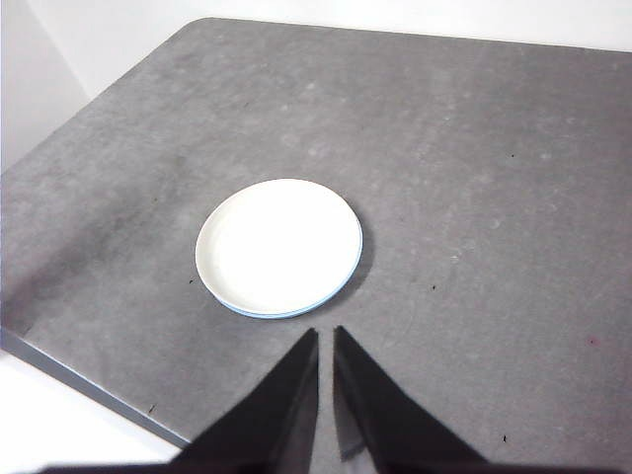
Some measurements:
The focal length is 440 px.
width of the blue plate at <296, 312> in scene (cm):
20
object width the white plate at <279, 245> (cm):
20
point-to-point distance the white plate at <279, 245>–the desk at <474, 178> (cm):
27
